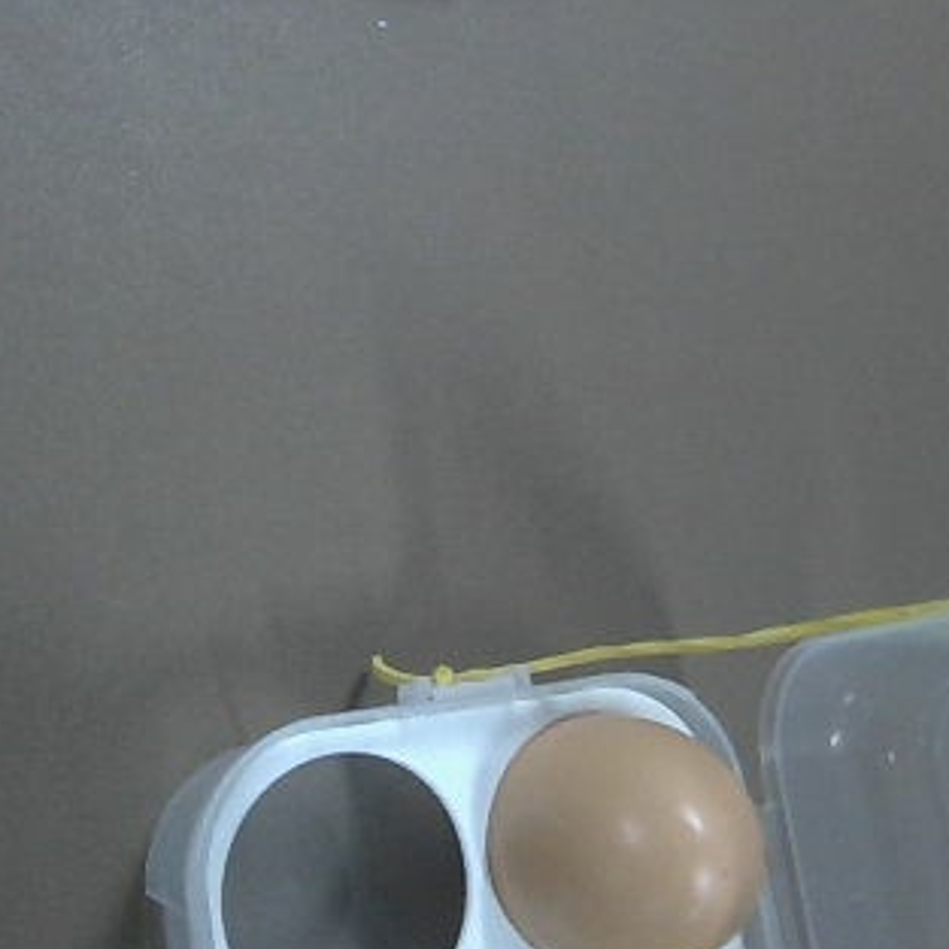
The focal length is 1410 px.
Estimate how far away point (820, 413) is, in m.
0.333
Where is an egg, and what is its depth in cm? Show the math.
Pixel: (626, 841)
Opposite edges: (493, 812), (761, 875)
Size in the image = sqrt((761 - 493)^2 + (875 - 812)^2) = 275 px
Physical size: about 4.4 cm
Depth = focal length * physical size / size in the image = 1410 * 4.4 / 275 = 22.6 cm
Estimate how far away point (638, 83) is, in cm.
33.2
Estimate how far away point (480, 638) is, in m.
0.277
